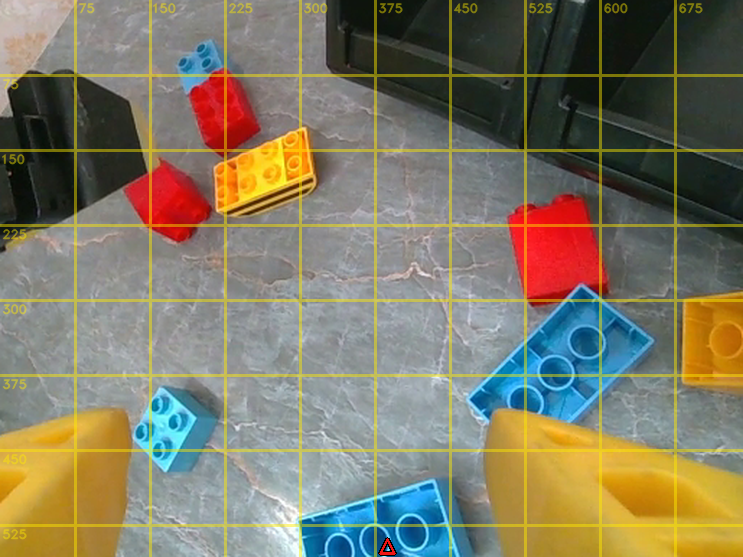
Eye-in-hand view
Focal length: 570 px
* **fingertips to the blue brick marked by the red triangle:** 0.161 m
